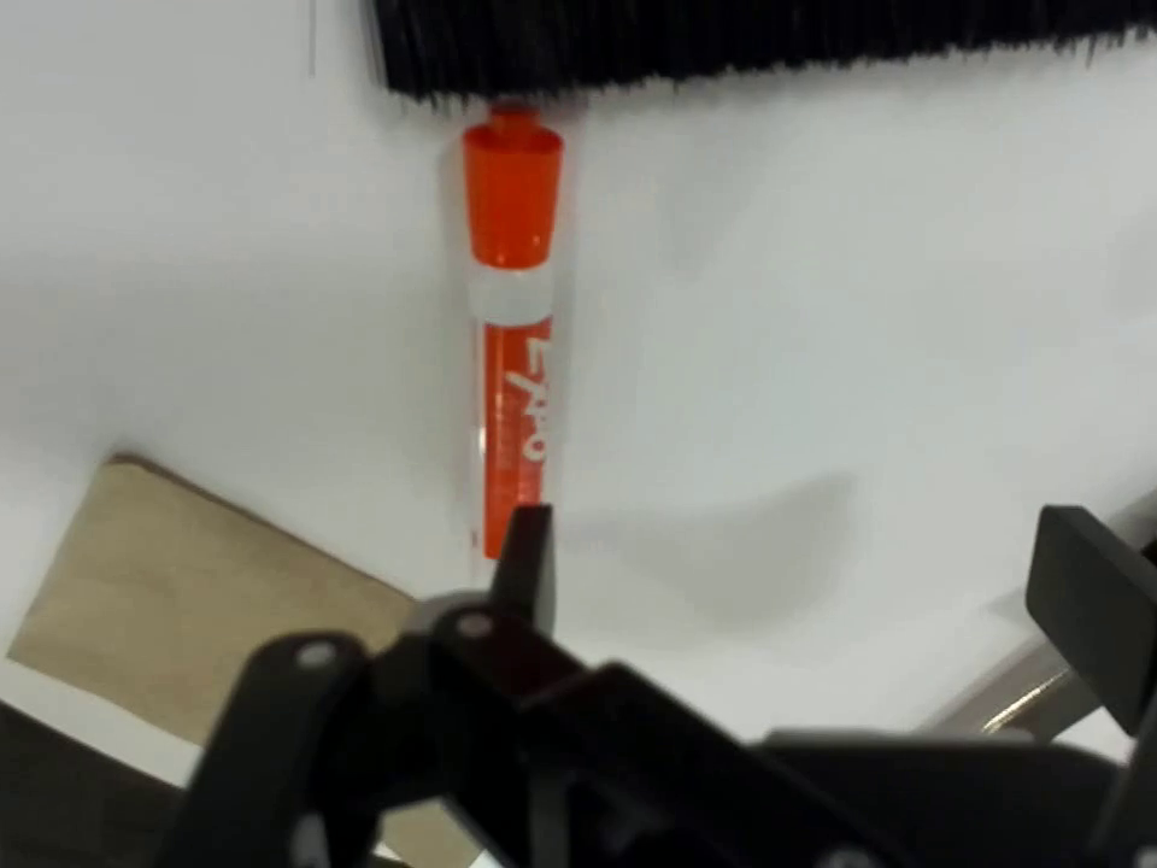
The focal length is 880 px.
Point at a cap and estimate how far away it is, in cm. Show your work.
Location: (512, 148)
Edges: (467, 187), (557, 187)
Size in the image = 557 - 467 = 90 px
True size ≈ 1.6 cm
Distance = focal length * true size / size in the image = 880 * 1.6 / 90 = 15.6 cm
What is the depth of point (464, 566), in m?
0.228
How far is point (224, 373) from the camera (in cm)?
19.7
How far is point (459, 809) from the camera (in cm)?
11.5
